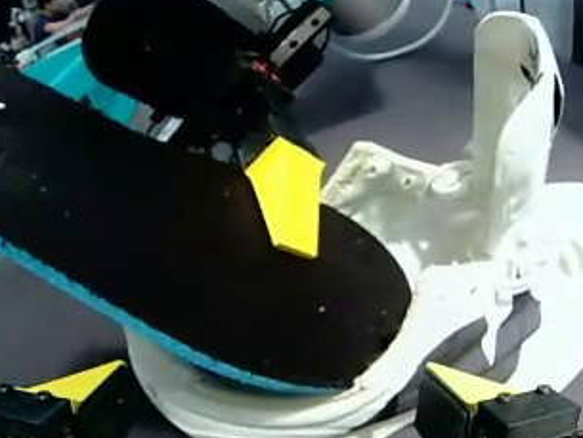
> Of the surface at (224,142) and the surface at (264,148), which lies nearer to the camera?
surface at (264,148)
> Tell me the distance from the viewpoint to the surface at (129,230). In cm, please.
9.3
> how far apart the surface at (515,155) and the surface at (264,148)
In cm, please.
8.8
> Find the depth of the surface at (331,75). In cm, please.
53.2
> Range to the surface at (515,155)? In cm, please.
10.9
> From the camera's viewpoint, is the surface at (205,249) closer in than the surface at (488,419)?
nope
> Compute the norm of the vector from the surface at (129,230) to the surface at (224,142). In cm, please.
9.6
> The surface at (488,419) from the surface at (205,249), distance? In cm, please.
8.2
